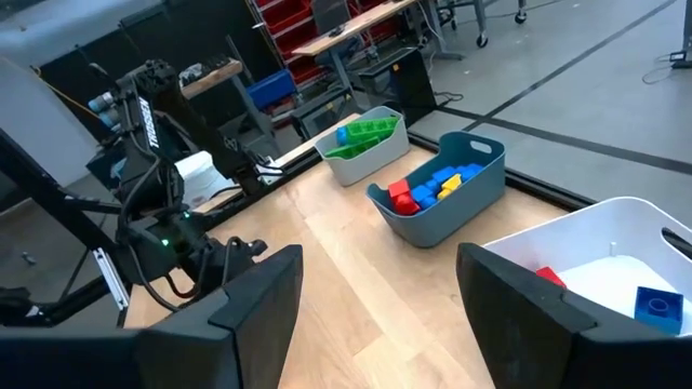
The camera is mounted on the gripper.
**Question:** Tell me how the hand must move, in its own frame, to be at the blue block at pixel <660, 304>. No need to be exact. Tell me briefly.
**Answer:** The blue block at pixel <660, 304> is 11 inches right, 6 inches down and 7 inches forward.

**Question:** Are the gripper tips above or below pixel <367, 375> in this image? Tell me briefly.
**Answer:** In the image, the gripper tips are above pixel <367, 375>.

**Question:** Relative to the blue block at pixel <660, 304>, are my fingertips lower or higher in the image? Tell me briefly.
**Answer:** In the image, the fingertips appear higher than the blue block at pixel <660, 304>.

